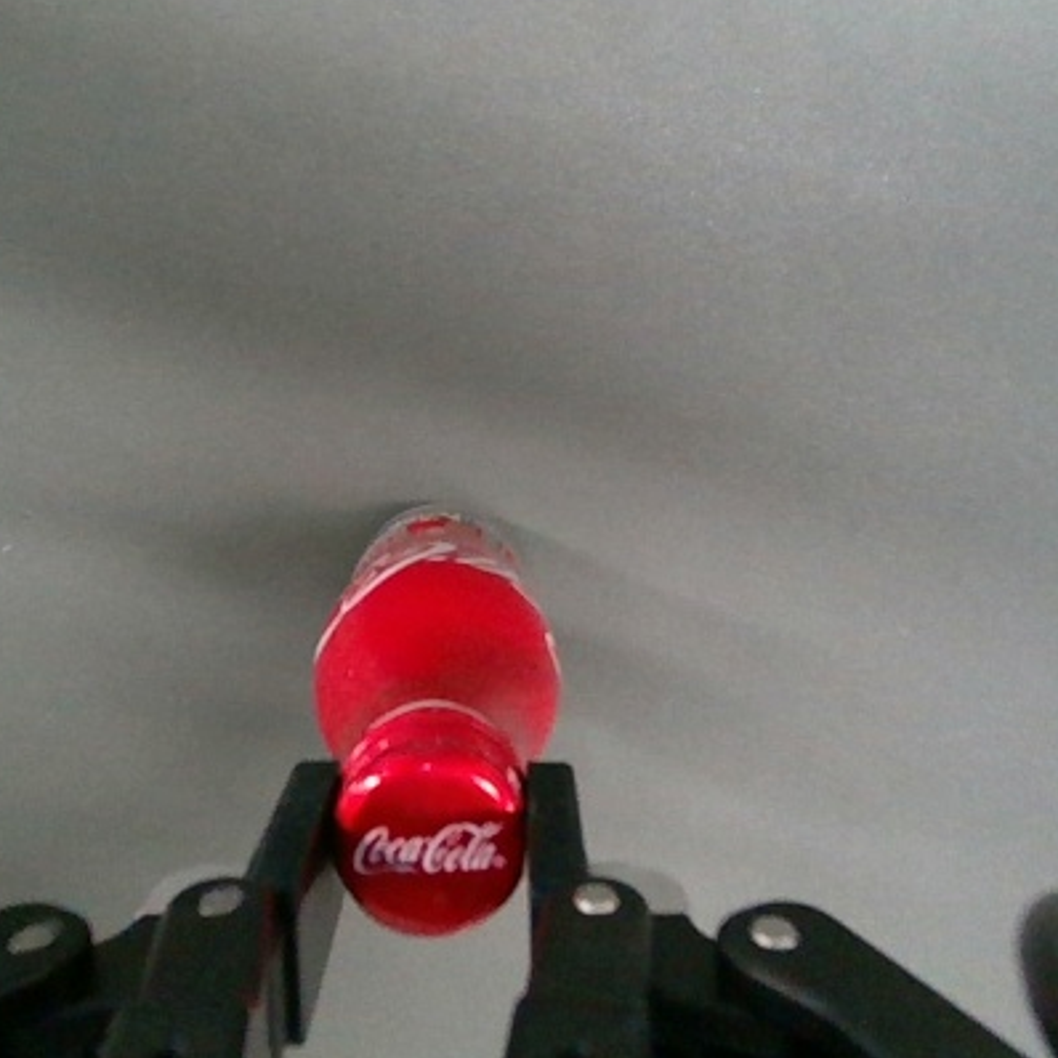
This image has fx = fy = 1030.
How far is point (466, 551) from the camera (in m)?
0.221
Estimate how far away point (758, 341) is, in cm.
31.6
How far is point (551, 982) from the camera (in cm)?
9.1
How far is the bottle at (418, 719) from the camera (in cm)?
18.3
